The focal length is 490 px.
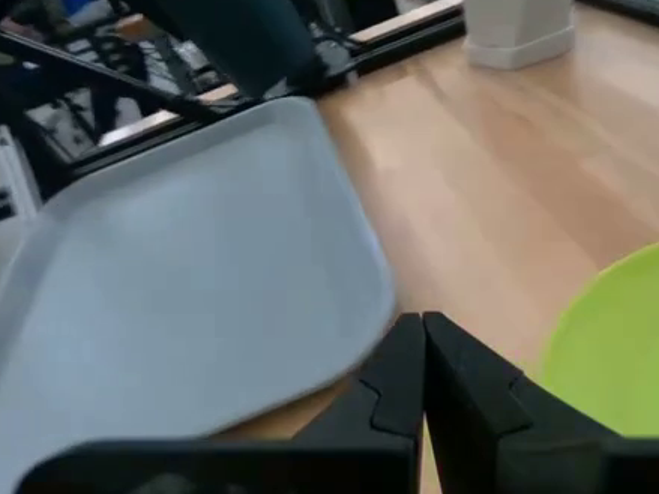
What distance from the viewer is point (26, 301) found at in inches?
19.62

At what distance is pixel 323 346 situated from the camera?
324 mm

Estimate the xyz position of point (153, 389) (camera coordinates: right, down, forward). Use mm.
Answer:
(-120, 99, 350)

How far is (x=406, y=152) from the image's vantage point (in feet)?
1.581

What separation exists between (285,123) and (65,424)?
1.328 ft

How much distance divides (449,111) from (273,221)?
223 mm

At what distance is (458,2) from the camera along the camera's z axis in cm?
71.4

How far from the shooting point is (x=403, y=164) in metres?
0.466

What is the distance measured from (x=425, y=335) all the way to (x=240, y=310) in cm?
30.8

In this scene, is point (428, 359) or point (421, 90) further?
point (421, 90)

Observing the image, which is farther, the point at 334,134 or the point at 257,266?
the point at 334,134

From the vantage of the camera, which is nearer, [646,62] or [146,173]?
[646,62]

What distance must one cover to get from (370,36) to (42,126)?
18.12 inches

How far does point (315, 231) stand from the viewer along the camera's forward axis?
42.8 centimetres

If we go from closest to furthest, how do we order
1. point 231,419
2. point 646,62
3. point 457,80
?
point 231,419 → point 646,62 → point 457,80

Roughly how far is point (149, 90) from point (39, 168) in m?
0.171

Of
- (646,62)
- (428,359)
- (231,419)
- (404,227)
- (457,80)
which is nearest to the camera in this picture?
(428,359)

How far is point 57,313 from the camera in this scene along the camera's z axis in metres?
0.470

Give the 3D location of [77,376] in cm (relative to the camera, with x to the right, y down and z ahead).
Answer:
(-19.1, 9.8, 39.1)

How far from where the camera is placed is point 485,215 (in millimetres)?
368

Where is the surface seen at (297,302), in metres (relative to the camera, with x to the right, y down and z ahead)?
(-0.022, 0.041, 0.366)

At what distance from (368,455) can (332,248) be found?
368 mm

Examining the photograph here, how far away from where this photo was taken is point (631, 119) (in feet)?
1.295
